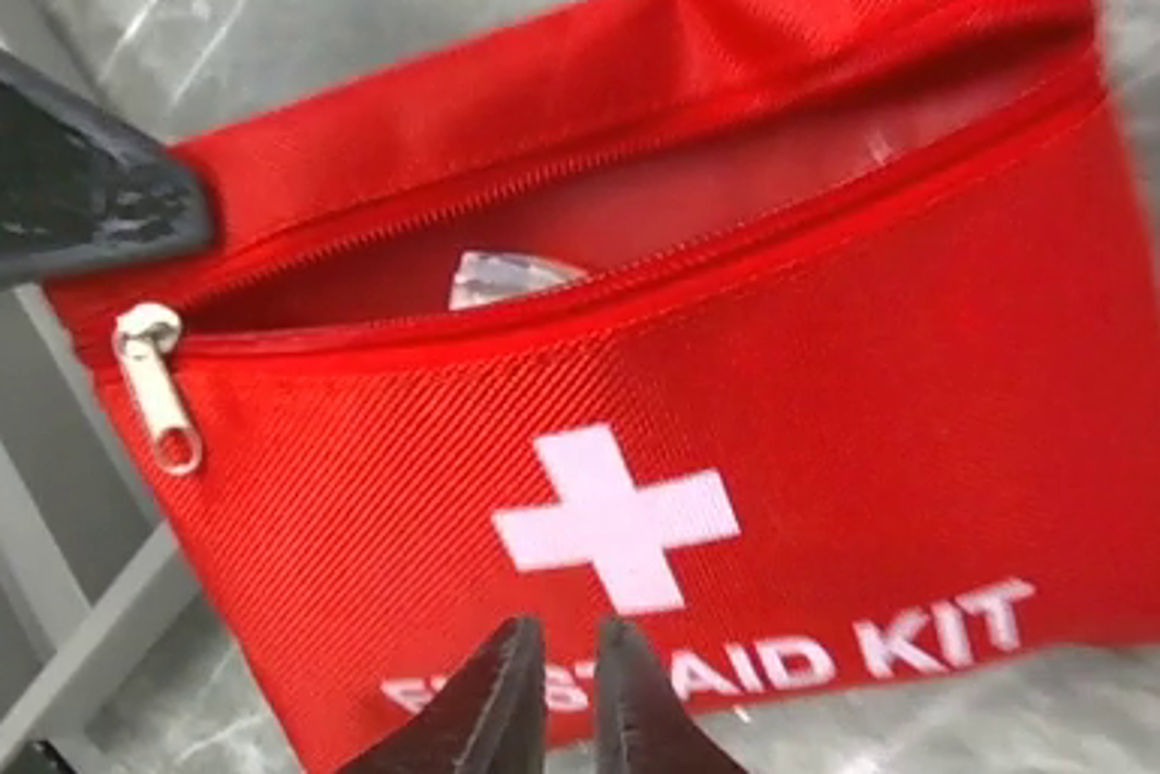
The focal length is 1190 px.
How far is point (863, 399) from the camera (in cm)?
17.3
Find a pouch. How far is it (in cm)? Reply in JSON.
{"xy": [830, 393], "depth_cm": 17.2}
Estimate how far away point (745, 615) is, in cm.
19.2
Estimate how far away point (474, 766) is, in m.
0.097
